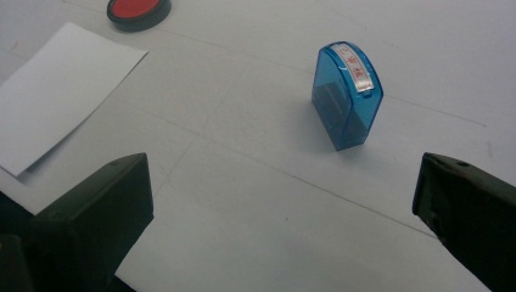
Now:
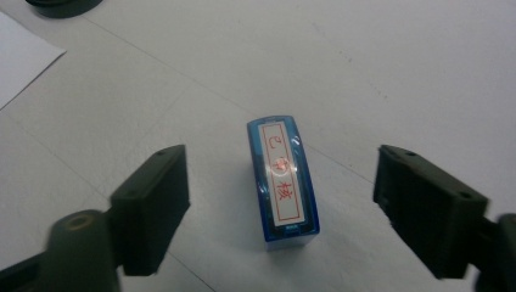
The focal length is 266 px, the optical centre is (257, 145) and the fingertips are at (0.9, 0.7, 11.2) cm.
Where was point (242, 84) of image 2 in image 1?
[290, 53]
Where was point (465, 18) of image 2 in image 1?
out of view
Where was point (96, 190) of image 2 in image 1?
[198, 134]
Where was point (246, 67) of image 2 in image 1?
[290, 43]
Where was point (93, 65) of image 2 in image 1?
[172, 57]
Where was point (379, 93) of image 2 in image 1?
[392, 45]
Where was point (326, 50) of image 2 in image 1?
[346, 24]
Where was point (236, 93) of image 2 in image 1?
[287, 59]
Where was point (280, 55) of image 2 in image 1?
[313, 32]
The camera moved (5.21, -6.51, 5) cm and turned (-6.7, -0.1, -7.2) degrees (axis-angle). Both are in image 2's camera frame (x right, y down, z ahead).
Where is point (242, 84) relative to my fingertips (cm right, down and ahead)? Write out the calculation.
In image 1: (290, 53)
Lens distortion: small
Without the rotation = (290, 53) rotated by (6.7, 0.1, 7.2) degrees = (306, 22)
Disparity in x = 306 - 242 = 64 px
Pixels from centre = 306 - 257 = 49 px
Depth = (focal length · move right - pixels from centre · move ahead) / disparity = (266 · 5.21 - 49 · 5) / 64 = (1385.86 - 245) / 64 = 1140.86 / 64 = 17.8 cm
Right of the camera = (x - centre x) · depth / focal length = (242 - 257) · 17.8 / 266 = -1.0 cm
Down from the camera = (y - centre y) · depth / focal length = (84 - 145) · 17.8 / 266 = -4.1 cm
Offset = (right, down, depth) - fingertips = (-1.0, -4.1, 17.8) - (0.9, 0.7, 11.2) = (-1.9, -4.8, 6.6) cm
Between the fingers? no
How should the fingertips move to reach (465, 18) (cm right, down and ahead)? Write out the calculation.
In image 1: out of view, so can't triangulate
Depth by eye ≈ 19.0 cm
Right of the camera ≈ 15.0 cm
Down from the camera ≈ -9.2 cm
Offset = (right, down, depth) - fingertips = (15.0, -9.2, 19.0) - (0.9, 0.7, 11.2) = (14.1, -9.9, 7.8) cm
Between the fingers? no
